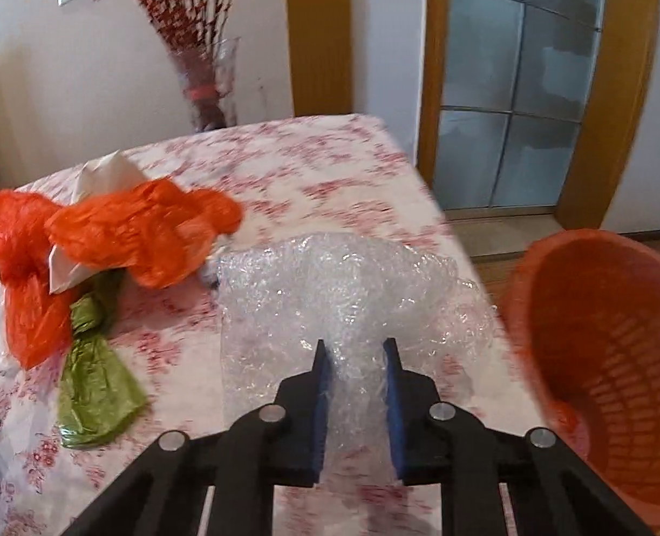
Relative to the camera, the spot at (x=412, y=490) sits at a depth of 0.118 meters.
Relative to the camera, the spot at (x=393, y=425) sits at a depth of 0.076 meters.
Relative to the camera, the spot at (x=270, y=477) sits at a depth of 0.062 meters.
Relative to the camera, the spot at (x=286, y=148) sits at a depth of 0.387 meters.
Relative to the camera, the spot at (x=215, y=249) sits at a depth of 0.219 meters.
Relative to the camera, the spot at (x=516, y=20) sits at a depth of 0.867 meters.
